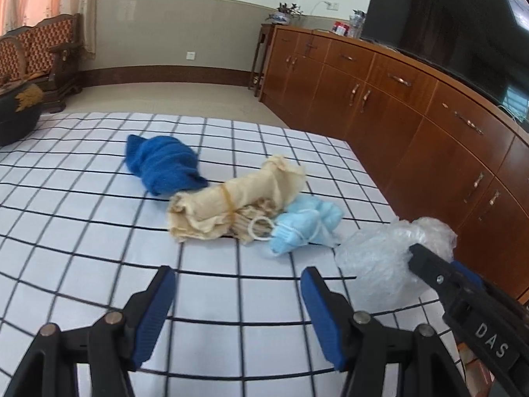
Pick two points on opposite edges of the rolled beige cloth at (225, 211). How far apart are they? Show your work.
True size ≈ 12.2 cm
Opposite edges: (170, 233), (305, 181)
Size in pixels = √((305 - 170)² + (233 - 181)²) = 145 px
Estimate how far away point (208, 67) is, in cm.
218.0
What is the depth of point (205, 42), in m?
1.984
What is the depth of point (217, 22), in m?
1.846
